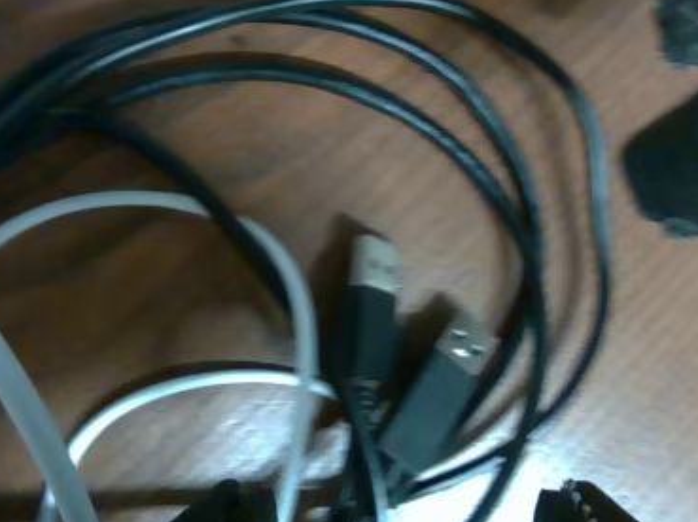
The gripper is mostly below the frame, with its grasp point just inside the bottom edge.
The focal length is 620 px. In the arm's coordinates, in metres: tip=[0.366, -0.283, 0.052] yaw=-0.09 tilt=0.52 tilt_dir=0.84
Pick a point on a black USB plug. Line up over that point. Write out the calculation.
Black USB plug: at (426, 420)
Going straight down, the gripper lands at: (324, 426)
Offset right in the picture ~ 0.022 m
Offset up in the picture ~ 0.003 m
Picture right, in the arm's axes = (cos(yaw), sin(yaw)) = (cos(-0.09), sin(-0.09)) = (0.996, -0.090)
Picture up, in the arm's axes = (-sin(yaw), cos(yaw)) = (0.090, 0.996)
Move = offset right * picture right + offset up * picture up = 0.022 * (0.996, -0.090) + 0.003 * (0.090, 0.996) = (0.022, 0.001) m
New position = tip + move = (0.366, -0.283) + (0.022, 0.001) = (0.388, -0.282) m
Distance to move = sqrt(0.022**2 + 0.001**2) = 0.022 m
Lined up to begin with (within 0.02 m)? 0.022 >= 0.02, so no
